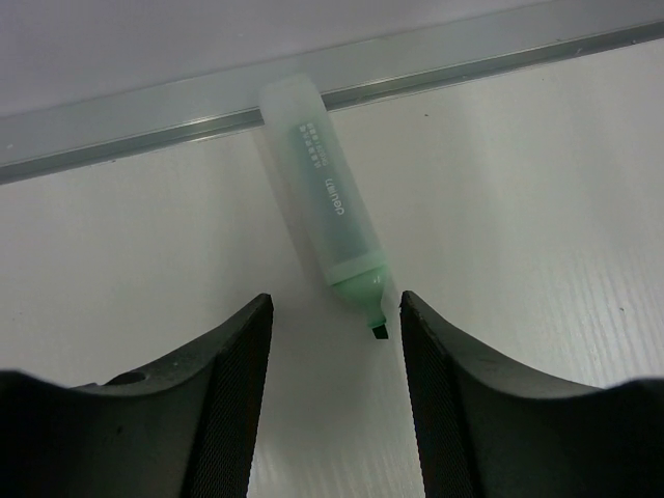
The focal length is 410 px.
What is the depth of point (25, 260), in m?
0.152
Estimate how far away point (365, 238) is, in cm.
14.8
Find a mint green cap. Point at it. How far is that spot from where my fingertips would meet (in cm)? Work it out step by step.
Where the fingertips would meet: pixel (333, 302), depth ~ 14.9 cm
Mint green cap: pixel (363, 289), depth ~ 14.6 cm
Forward = object depth - fingertip depth = 14.6 - 14.9 = -0.3 cm
Right of the fingertips ~ 1.1 cm
Down from the fingertips ~ -0.5 cm
Total distance = sqrt(forward**2 + right**2 + down**2) = sqrt((-0.3)**2 + 1.1**2 + (-0.5)**2) = 1.2 cm
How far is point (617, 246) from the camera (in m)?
0.161
